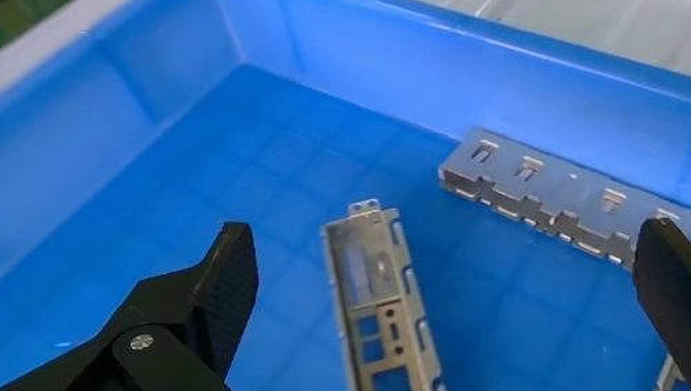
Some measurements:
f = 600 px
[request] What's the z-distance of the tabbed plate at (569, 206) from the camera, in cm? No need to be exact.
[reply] 26 cm
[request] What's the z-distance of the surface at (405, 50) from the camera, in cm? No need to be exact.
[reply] 30 cm
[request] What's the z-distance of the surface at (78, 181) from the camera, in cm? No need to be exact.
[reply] 35 cm
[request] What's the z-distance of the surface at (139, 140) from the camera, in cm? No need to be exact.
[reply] 37 cm
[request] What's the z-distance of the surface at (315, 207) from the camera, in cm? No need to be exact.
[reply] 31 cm
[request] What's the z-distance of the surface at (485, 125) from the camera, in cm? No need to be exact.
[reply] 30 cm
